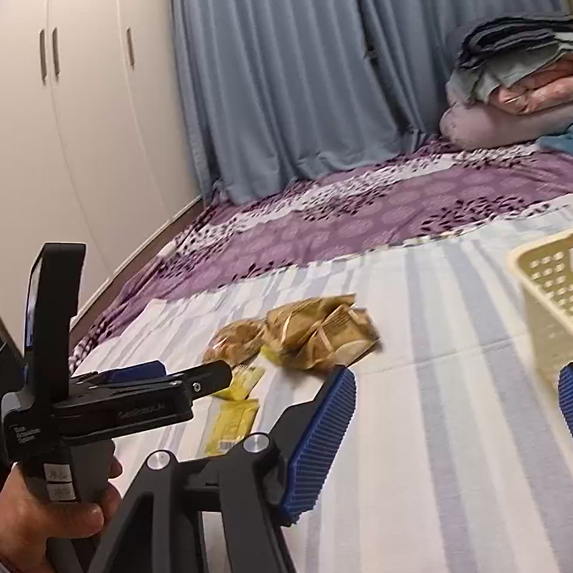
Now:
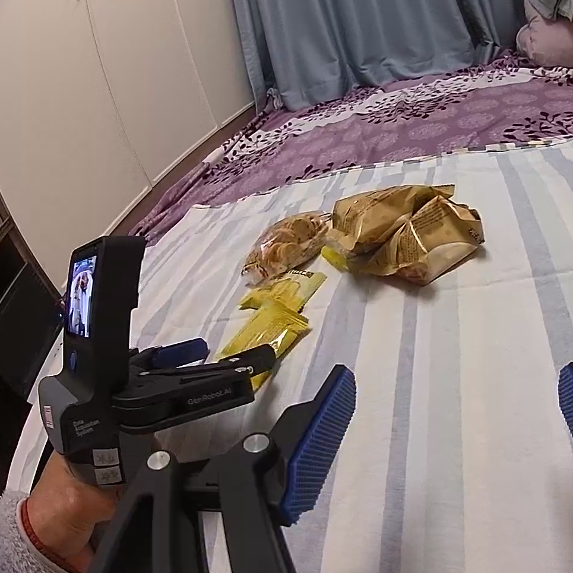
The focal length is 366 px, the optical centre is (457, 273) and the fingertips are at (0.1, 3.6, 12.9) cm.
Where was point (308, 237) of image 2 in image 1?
[250, 339]
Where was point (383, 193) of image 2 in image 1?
[300, 305]
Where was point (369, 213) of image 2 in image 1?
[291, 322]
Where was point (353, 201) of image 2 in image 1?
[279, 312]
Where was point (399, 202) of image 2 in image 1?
[313, 312]
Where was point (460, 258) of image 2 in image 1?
[362, 352]
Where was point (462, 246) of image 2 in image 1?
[362, 343]
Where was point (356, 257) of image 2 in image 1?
[286, 354]
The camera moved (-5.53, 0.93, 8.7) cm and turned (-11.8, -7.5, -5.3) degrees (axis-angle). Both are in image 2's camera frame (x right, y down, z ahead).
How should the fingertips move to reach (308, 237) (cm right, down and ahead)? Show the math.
In image 1: (250, 339)
Lens distortion: too large to triangulate
Depth ≈ 33.3 cm
Right of the camera ≈ -14.5 cm
Down from the camera ≈ -3.5 cm
From the fingertips = (right, down, depth) − fingertips = (-14.5, -3.5, 33.3) − (0.1, 3.6, 12.9) = (-14.6, -7.1, 20.4) cm
Between the fingers? no
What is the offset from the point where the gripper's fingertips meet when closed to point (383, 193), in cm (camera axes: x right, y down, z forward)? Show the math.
In image 1: (300, 305)
Lens distortion: too large to triangulate
Depth ≈ 28.0 cm
Right of the camera ≈ -5.9 cm
Down from the camera ≈ -6.3 cm
From the fingertips = (right, down, depth) − fingertips = (-5.9, -6.3, 28.0) − (0.1, 3.6, 12.9) = (-6.0, -9.9, 15.1) cm
Between the fingers? no
